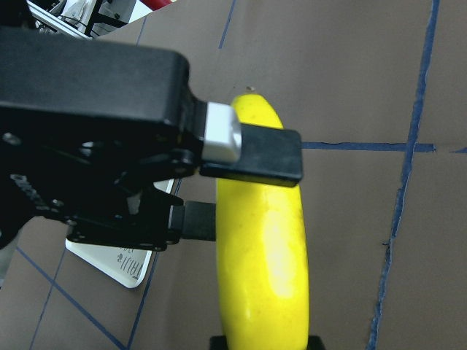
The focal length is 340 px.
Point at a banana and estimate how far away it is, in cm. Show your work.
Pixel: (260, 227)
Edges: (217, 265), (307, 262)
Apparent size = sqrt((307 - 217)**2 + (265 - 262)**2) = 90 px
Physical size ~ 3.8 cm
Distance from the camera = focal length * physical size / apparent size = 340 * 3.8 / 90 = 14.4 cm
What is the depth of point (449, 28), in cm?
38.9
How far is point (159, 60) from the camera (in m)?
0.11
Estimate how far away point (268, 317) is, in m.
0.13
